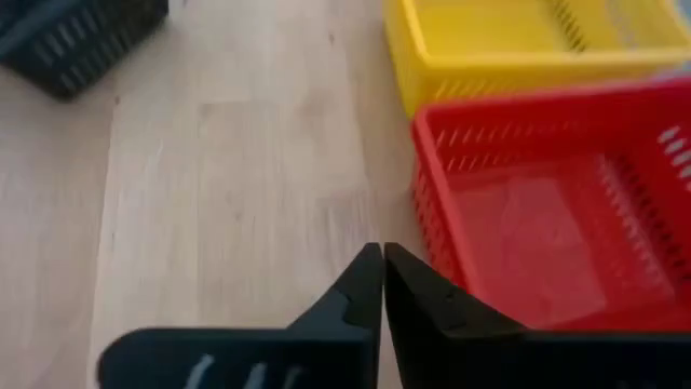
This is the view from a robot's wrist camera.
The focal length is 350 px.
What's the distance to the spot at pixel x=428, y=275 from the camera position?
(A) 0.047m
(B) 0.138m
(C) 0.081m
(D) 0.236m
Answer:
(C) 0.081m
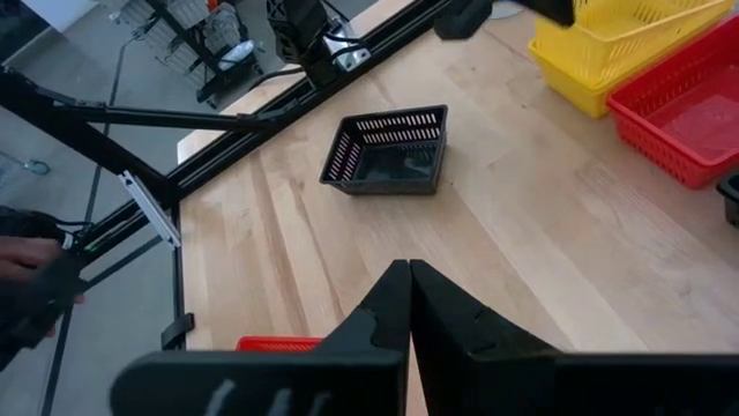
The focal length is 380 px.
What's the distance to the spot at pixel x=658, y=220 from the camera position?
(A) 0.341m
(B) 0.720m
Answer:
(A) 0.341m
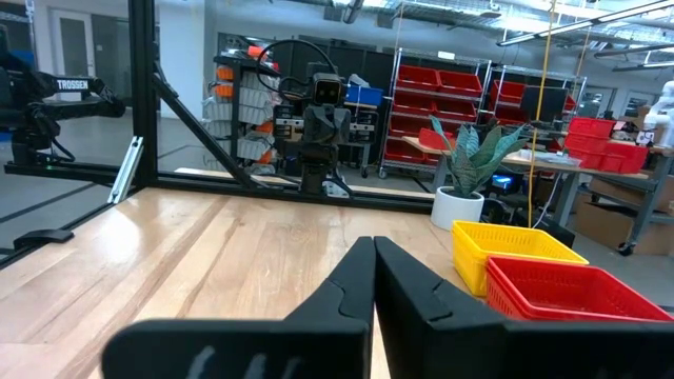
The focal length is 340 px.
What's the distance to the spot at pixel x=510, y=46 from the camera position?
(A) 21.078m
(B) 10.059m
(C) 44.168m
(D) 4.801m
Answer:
(D) 4.801m
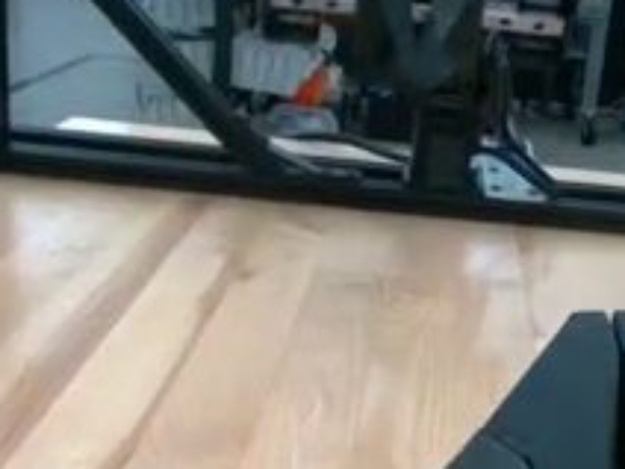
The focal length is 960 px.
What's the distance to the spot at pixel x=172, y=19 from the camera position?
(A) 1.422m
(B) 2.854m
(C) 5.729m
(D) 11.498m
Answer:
(B) 2.854m
